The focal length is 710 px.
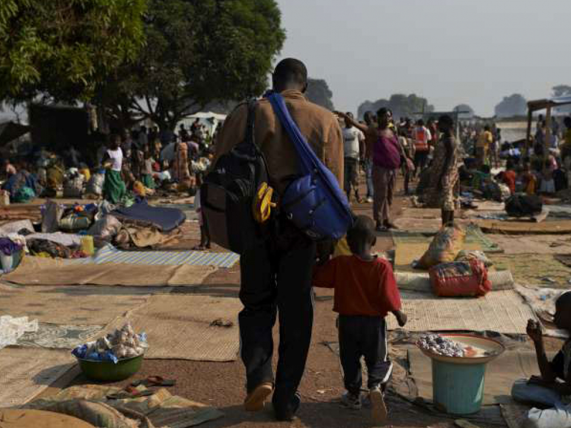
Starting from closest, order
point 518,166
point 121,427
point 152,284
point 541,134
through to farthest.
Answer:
point 121,427
point 152,284
point 518,166
point 541,134

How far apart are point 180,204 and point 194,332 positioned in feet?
32.8

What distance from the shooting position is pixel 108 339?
15.8 feet

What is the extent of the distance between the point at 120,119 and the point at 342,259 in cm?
2705

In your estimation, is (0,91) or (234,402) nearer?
(234,402)

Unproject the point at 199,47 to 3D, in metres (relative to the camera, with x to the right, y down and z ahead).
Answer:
(-3.39, -6.59, 28.12)

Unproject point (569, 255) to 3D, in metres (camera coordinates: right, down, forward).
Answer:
(3.61, 0.53, 9.09)

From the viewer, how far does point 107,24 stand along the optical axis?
40.5 ft

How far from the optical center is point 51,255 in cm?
927

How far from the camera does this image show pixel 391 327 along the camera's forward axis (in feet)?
19.3

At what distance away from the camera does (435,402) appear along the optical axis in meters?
4.13

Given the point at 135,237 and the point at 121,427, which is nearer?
the point at 121,427

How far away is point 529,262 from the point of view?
28.3 ft

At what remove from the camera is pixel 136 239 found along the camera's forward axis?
33.7 ft

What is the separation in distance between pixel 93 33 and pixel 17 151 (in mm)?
19943

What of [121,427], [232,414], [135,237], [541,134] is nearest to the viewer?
[121,427]

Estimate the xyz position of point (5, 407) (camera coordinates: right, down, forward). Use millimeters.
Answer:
(-1546, 1072, 3943)

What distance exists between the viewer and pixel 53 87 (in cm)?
1484

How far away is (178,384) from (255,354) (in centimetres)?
112

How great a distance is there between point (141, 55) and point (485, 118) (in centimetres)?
2073

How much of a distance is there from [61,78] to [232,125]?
9460 mm

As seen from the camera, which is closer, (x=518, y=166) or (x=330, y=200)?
(x=330, y=200)

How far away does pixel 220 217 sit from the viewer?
145 inches
